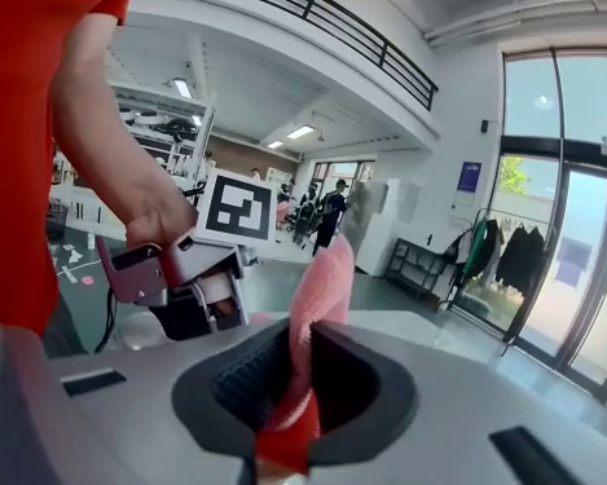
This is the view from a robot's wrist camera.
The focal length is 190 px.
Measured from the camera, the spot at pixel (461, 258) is 79.8 inches away.
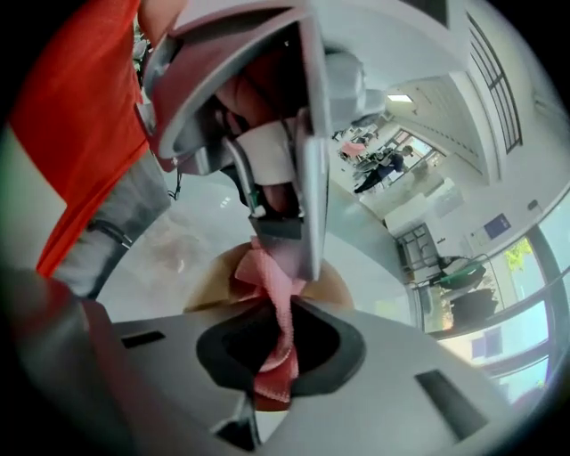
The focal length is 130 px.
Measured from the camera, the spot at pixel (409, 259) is 77.7 inches away.
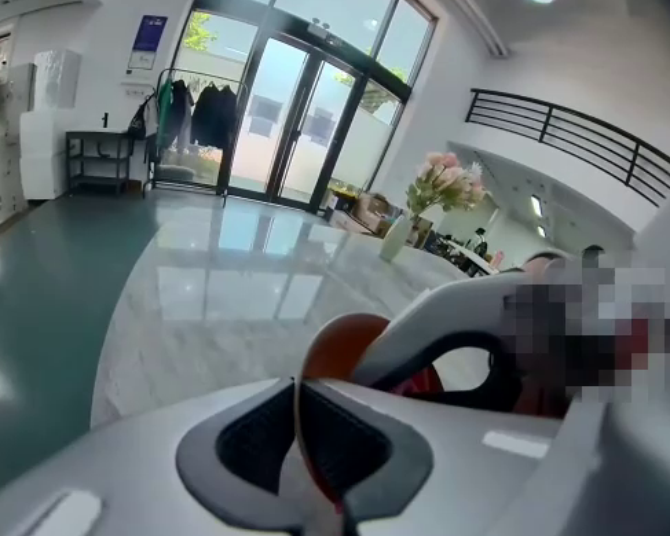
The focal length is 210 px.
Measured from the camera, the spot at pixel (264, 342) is 7.4 inches away.
